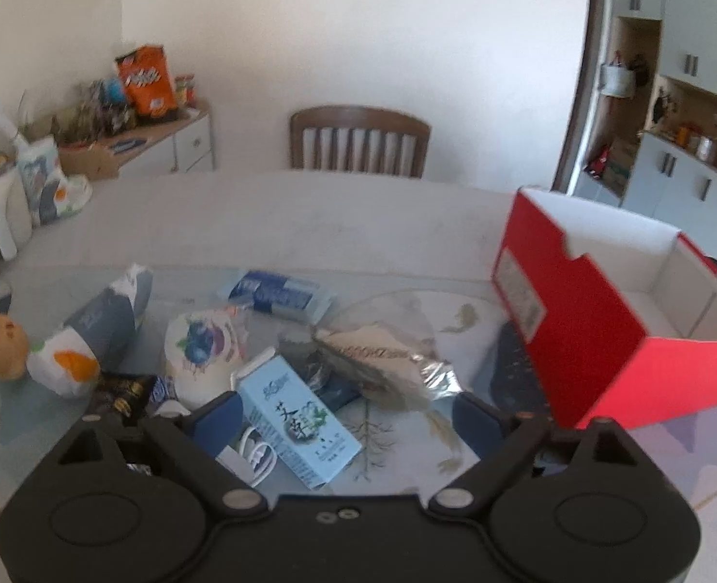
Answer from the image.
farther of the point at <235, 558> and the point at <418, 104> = the point at <418, 104>
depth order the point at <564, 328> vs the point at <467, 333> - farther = the point at <467, 333>
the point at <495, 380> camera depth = 0.265 m
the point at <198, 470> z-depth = 0.059 m
